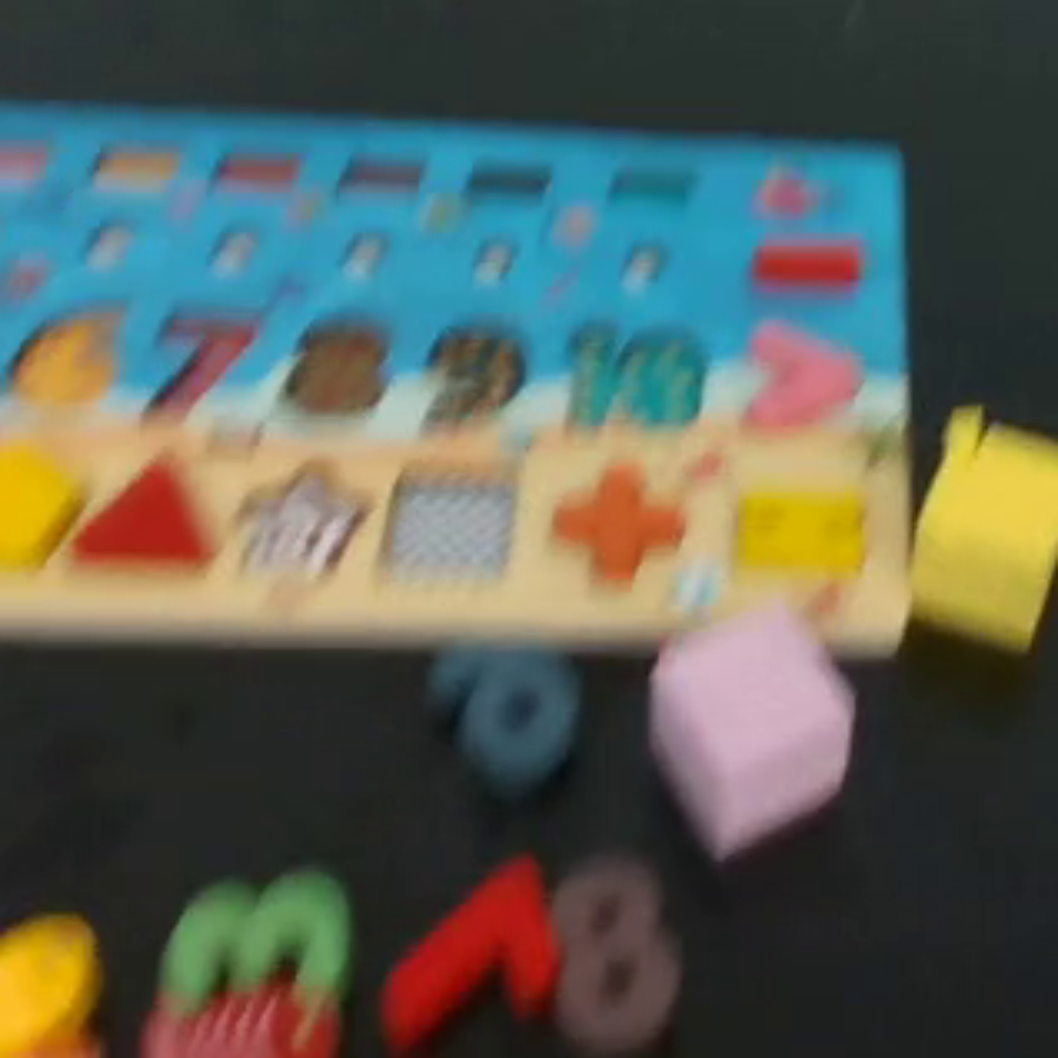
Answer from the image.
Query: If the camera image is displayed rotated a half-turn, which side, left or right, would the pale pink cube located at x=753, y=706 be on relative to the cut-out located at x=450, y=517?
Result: left
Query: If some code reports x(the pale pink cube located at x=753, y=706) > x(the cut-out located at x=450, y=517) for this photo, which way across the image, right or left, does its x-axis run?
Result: right
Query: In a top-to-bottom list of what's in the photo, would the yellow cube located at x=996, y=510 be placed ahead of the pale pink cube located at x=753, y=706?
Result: yes
